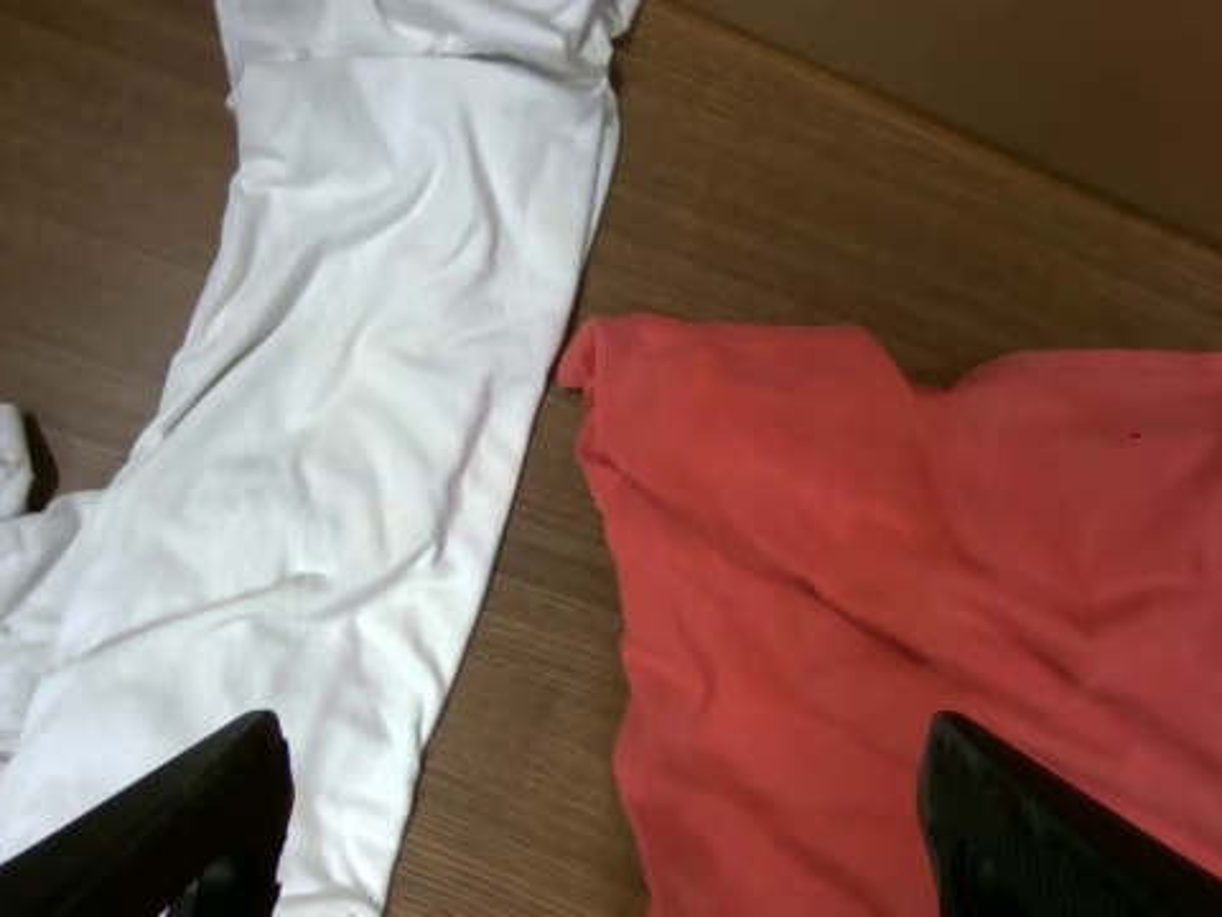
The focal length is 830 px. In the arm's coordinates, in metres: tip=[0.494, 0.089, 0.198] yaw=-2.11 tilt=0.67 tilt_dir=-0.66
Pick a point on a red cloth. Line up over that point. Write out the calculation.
Red cloth: at (1083, 548)
Where the gripper would land: (547, 675)
Offset right in the picture ≈ 0.212 m
Offset up in the picture ≈ 0.051 m
Picture right, in the arm's axes = (cos(yaw), sin(yaw)) = (cos(-2.11), sin(-2.11)) = (-0.513, -0.858)
Picture up, in the arm's axes = (-sin(yaw), cos(yaw)) = (0.858, -0.513)
Move = offset right × picture right + offset up × picture up = 0.212 × (-0.513, -0.858) + 0.051 × (0.858, -0.513) = (-0.065, -0.208) m
New position = tip + move = (0.494, 0.089) + (-0.065, -0.208) = (0.429, -0.119) m
Length of the move = √((-0.065)² + (-0.208)²) = 0.218 m
Lined up before the move (within 0.02 m)? 0.218 ≥ 0.02, so no
